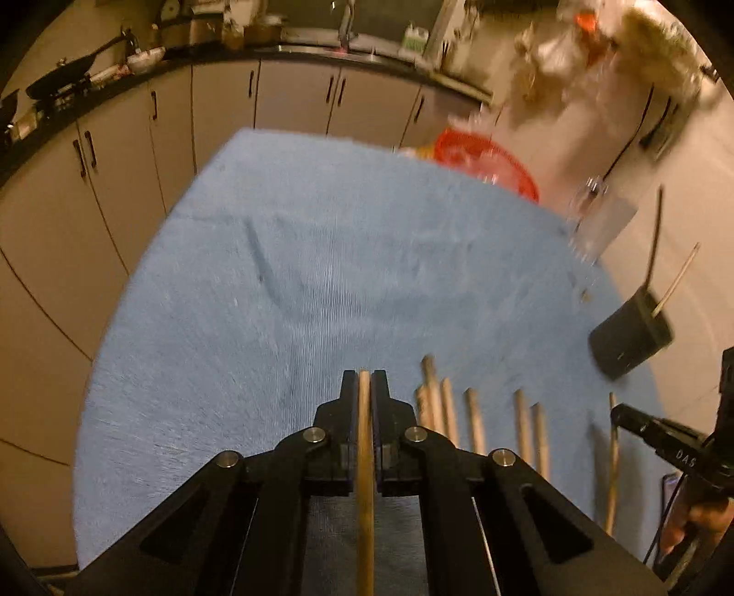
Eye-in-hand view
> So is point (x=392, y=236) further from the camera than 60 centimeters, would you say? Reply YES or NO.
NO
> In terms of depth, which comes first from the camera: point (x=186, y=171) or point (x=564, y=308)? Answer in a sentence.
Between point (x=186, y=171) and point (x=564, y=308), the one closer to the camera is point (x=564, y=308).
> Give me the depth of point (x=385, y=366). Answer in a sentence.
The estimated depth of point (x=385, y=366) from the camera is 18.5 centimeters.
> I wonder if point (x=334, y=229) is further away from the camera than point (x=317, y=313). Reply YES or NO.
YES
> Find the depth of point (x=562, y=465). Answer in a sentence.
From the lens, point (x=562, y=465) is about 16.6 centimeters away.
> Distance of point (x=564, y=308) relative to point (x=385, y=366)? Answer in a sentence.
Point (x=385, y=366) and point (x=564, y=308) are 25.7 centimeters apart.
> Estimate the real-world distance between point (x=317, y=313) and point (x=562, y=465). Answer in a sentence.
The distance separating point (x=317, y=313) and point (x=562, y=465) is roughly 24.0 centimeters.
